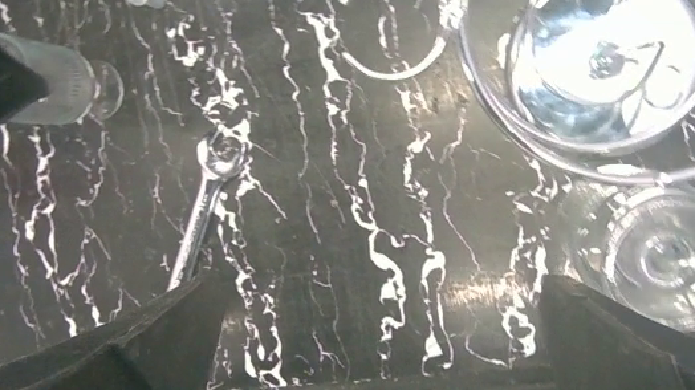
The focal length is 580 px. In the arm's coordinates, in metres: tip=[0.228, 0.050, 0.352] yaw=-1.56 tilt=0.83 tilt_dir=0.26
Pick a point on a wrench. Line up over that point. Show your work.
Wrench: pixel (220, 153)
Going straight down, the gripper lands at: (487, 203)
Error right in the picture ≈ -0.241 m
Error up in the picture ≈ 0.045 m
Picture right, in the arm's axes = (cos(yaw), sin(yaw)) = (cos(-1.56), sin(-1.56)) = (0.011, -1.000)
Picture up, in the arm's axes = (-sin(yaw), cos(yaw)) = (1.000, 0.011)
Move = error right × picture right + error up × picture up = -0.241 × (0.011, -1.000) + 0.045 × (1.000, 0.011) = (0.042, 0.241) m
New position = tip + move = (0.228, 0.050) + (0.042, 0.241) = (0.270, 0.291) m
Length of the move = √(0.042² + 0.241²) = 0.245 m
Already lined up (within 0.02 m)? 0.245 ≥ 0.02, so no
